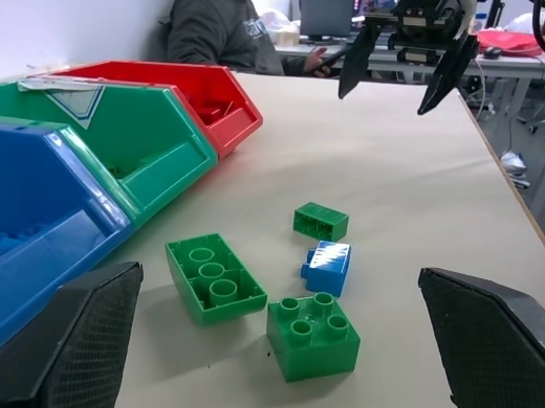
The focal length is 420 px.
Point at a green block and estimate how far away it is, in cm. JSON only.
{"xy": [313, 339], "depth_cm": 17.1}
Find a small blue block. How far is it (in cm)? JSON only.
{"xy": [326, 267], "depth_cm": 22.4}
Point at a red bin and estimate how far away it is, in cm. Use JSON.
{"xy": [209, 91], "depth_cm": 42.9}
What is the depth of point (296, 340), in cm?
16.9
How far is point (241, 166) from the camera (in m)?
0.39
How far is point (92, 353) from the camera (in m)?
0.07
